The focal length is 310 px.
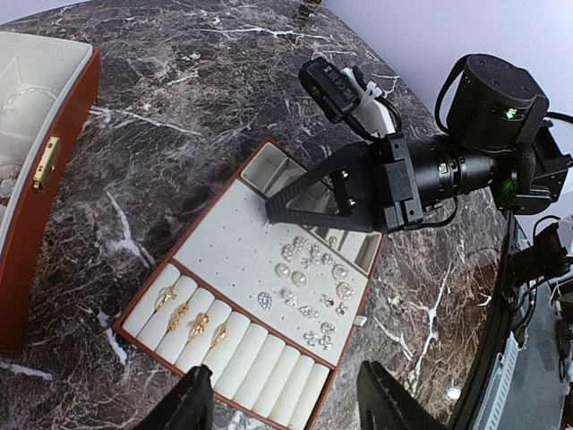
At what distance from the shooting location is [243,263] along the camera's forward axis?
0.221 m

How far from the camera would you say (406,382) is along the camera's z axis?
0.267 meters

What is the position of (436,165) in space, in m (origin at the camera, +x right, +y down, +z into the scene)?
(0.120, -0.039, 0.212)

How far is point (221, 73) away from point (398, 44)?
516 millimetres

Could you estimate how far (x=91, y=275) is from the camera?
7.32 inches

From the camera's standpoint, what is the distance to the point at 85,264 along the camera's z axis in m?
0.187

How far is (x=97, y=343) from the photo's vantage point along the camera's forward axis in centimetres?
16.9

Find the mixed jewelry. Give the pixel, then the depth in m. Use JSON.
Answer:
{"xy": [300, 279], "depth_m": 0.236}

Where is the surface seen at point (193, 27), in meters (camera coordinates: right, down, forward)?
(-0.115, -0.254, 0.350)

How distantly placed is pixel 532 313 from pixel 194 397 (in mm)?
648

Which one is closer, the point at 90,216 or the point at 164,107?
the point at 90,216

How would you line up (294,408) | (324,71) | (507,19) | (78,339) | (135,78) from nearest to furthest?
1. (78,339)
2. (294,408)
3. (324,71)
4. (135,78)
5. (507,19)

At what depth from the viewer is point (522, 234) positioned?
603mm

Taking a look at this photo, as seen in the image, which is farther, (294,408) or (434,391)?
(434,391)

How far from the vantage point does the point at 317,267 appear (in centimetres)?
24.9

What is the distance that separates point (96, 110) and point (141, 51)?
106 mm

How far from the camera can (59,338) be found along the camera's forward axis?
15.7 centimetres

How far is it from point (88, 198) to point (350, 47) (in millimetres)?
550
